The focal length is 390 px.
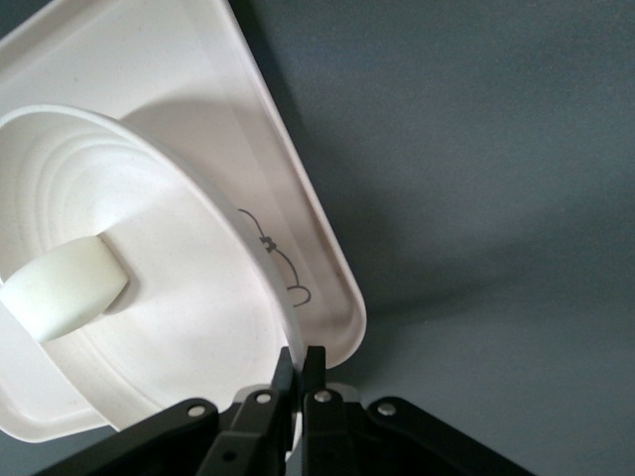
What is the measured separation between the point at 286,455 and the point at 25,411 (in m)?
0.280

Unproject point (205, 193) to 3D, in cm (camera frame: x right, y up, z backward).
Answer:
(-3.6, 1.5, -12.2)

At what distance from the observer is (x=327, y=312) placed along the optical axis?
0.210 m

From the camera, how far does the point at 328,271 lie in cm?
20.3

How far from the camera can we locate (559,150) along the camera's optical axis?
0.540 feet

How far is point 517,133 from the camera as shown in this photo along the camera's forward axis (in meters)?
0.166

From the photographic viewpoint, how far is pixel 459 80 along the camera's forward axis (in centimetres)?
16.4

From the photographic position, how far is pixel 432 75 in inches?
6.54

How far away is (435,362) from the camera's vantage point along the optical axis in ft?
0.683

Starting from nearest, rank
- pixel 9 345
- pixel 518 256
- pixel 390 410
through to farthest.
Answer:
1. pixel 390 410
2. pixel 518 256
3. pixel 9 345

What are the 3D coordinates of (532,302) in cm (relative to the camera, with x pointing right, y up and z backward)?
(10.4, -3.1, -18.7)

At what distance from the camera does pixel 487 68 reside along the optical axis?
0.161m

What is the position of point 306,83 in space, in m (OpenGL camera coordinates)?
(-0.006, 0.072, -0.178)

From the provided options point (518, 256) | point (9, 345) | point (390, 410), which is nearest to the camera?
point (390, 410)

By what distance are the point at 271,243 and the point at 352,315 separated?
5.8cm

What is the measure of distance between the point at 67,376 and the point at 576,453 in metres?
0.282

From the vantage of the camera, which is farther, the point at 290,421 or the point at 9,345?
the point at 9,345

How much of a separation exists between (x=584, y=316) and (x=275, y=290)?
155 mm

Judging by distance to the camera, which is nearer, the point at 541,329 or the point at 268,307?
the point at 268,307

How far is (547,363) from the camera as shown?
0.642ft

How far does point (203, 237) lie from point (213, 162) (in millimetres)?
47

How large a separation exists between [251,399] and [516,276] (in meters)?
0.138
